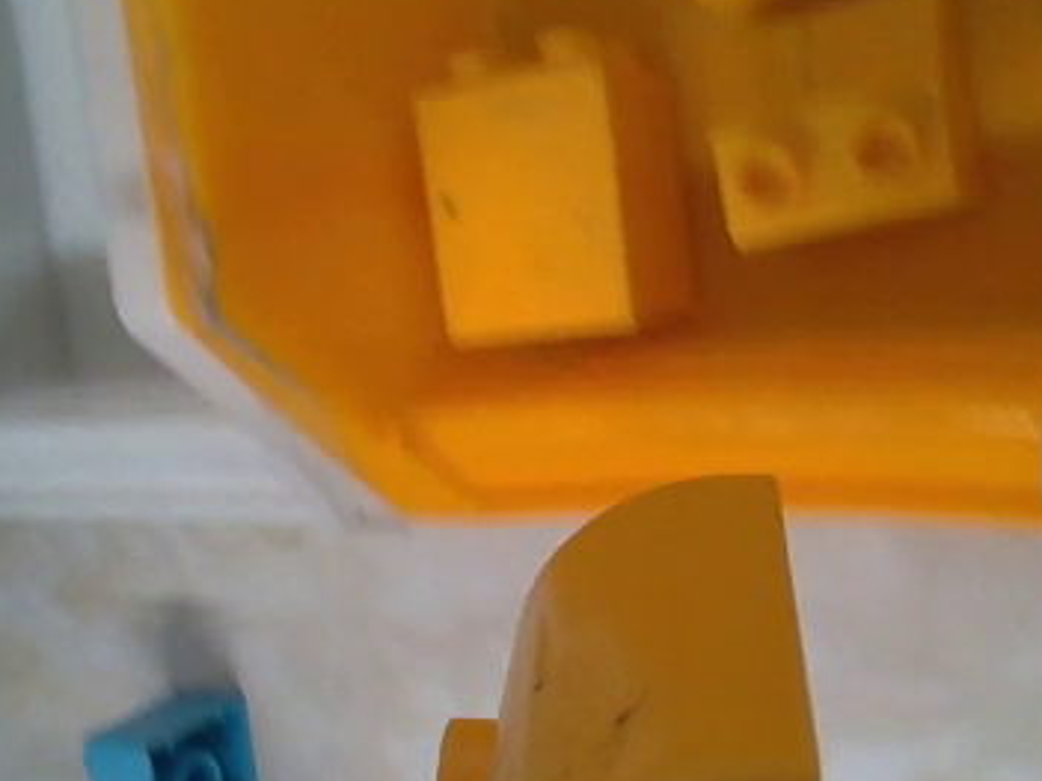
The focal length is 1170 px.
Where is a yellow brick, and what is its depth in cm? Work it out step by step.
Pixel: (553, 167)
Edges: (537, 59), (574, 336)
Apparent size = sqrt((574 - 537)**2 + (336 - 59)**2) = 279 px
True size ~ 4.1 cm
Distance from the camera = focal length * true size / apparent size = 1170 * 4.1 / 279 = 17.2 cm
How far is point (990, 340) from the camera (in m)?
0.151
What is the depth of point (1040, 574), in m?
0.189
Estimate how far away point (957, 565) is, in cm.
19.4
